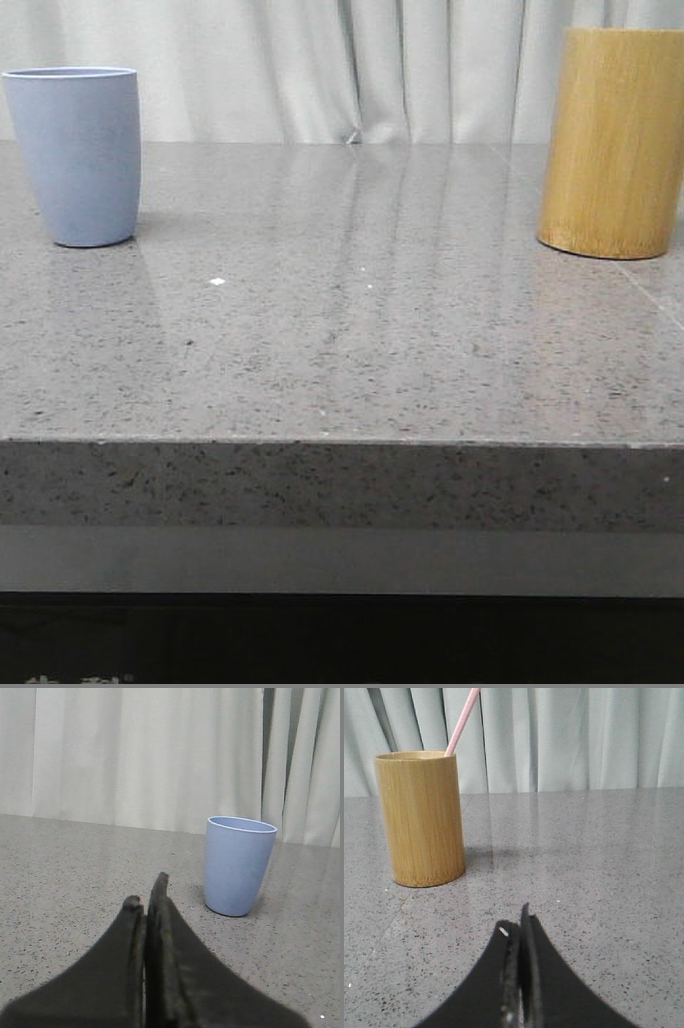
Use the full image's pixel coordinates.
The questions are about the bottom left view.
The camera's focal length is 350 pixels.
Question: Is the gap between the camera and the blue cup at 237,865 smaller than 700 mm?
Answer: Yes.

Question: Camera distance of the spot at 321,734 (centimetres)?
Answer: Depth: 78.1 cm.

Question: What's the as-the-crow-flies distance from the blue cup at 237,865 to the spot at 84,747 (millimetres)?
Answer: Around 490 mm, point to point.

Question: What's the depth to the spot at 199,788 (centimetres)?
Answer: Estimated at 77.8 cm.

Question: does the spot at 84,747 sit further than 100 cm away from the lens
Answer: No.

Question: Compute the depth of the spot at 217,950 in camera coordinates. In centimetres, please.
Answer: The depth is 33.7 cm.

